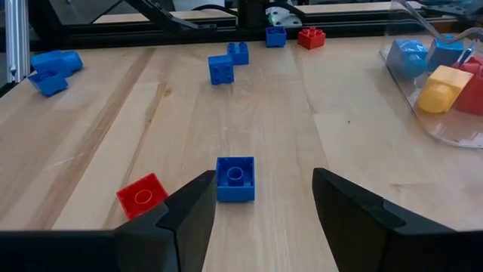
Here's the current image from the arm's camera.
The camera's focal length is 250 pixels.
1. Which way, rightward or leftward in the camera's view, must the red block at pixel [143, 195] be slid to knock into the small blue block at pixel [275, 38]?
Rightward
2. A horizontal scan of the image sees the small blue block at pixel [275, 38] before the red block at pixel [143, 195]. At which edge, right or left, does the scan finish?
Left
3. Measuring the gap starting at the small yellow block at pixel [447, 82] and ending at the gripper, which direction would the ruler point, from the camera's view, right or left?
Left
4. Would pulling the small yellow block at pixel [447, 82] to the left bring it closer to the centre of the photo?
Yes
